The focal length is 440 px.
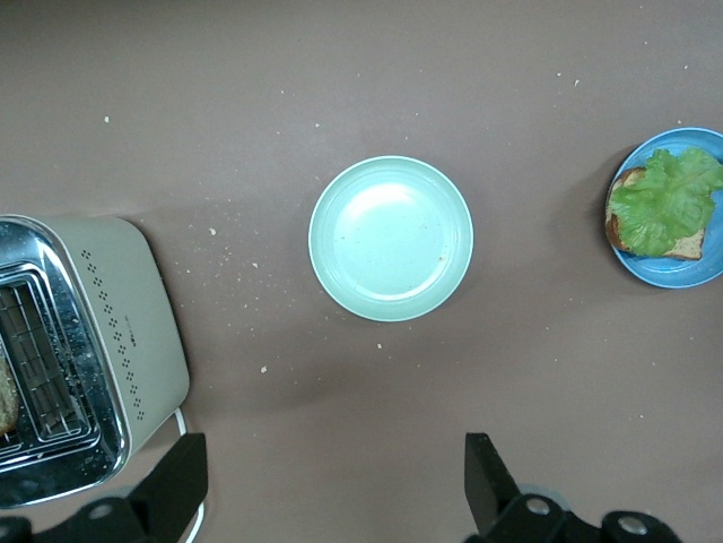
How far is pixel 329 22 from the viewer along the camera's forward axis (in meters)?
0.513

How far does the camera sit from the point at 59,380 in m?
0.372

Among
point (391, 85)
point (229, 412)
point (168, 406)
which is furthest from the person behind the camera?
point (229, 412)

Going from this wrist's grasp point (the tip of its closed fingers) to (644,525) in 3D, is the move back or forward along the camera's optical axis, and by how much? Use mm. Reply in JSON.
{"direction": "back", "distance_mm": 72}

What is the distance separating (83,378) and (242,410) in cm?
23.2

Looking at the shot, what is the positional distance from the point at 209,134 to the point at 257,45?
117mm

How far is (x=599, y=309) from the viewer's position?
1.881 ft

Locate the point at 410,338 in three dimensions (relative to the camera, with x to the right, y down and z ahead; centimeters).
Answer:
(5.9, 8.0, 56.6)

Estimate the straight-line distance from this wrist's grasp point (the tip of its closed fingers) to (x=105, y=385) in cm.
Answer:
30.0

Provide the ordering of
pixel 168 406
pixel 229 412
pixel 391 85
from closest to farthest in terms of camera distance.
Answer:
pixel 168 406
pixel 391 85
pixel 229 412

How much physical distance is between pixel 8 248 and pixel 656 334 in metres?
0.724

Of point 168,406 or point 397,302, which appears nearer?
point 168,406

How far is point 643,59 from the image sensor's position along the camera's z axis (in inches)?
21.10

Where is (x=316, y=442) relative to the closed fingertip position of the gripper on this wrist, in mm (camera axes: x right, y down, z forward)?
(-53, 157, 413)

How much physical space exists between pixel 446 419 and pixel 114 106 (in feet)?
1.856

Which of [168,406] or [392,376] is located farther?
[392,376]

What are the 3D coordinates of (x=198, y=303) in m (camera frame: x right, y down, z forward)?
(-0.209, 0.034, 0.546)

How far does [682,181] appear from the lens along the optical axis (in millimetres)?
506

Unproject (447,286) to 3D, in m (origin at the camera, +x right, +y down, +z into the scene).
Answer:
(0.103, 0.013, 0.543)

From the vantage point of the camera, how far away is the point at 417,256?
547 mm

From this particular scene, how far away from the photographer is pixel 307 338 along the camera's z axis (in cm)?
55.9

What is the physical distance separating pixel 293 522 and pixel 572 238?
20.80 inches

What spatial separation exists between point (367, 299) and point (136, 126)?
1.133 feet

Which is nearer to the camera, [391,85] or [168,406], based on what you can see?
[168,406]

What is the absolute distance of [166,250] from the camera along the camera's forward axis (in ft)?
1.759

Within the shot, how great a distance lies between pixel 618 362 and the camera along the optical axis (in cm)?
58.4

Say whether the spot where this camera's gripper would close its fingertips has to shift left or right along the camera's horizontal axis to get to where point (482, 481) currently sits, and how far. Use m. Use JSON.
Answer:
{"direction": "right", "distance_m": 0.044}
